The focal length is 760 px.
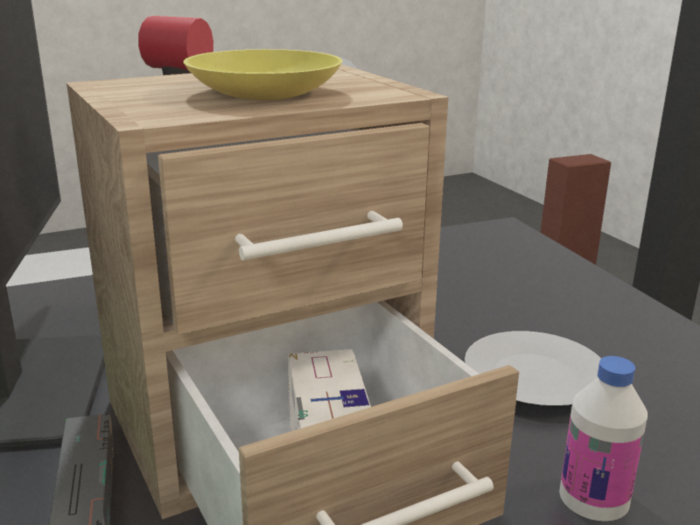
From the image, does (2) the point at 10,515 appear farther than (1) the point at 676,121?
No

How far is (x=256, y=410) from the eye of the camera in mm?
773

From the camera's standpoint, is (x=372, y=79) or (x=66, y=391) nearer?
(x=372, y=79)

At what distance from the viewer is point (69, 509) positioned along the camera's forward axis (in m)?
0.64

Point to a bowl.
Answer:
(263,63)

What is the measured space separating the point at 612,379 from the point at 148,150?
16.83 inches

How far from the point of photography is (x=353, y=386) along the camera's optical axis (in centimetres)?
69.1

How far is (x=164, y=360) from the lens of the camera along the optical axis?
0.63 m

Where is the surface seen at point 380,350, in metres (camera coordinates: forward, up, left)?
(0.801, -0.093, -0.032)

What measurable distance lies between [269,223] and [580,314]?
1.983 ft

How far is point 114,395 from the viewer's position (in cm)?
82.1

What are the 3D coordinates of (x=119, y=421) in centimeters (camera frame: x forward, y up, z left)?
(82.1, -17.1, 24.9)

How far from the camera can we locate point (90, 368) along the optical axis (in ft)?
2.97

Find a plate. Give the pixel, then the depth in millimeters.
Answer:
(537, 364), 936 millimeters

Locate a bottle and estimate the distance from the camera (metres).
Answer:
(604, 444), 0.661 metres

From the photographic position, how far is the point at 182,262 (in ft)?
1.95

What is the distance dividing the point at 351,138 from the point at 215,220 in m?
0.13

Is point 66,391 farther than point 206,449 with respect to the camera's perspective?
Yes

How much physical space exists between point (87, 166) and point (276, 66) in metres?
0.20

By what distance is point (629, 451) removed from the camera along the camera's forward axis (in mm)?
665
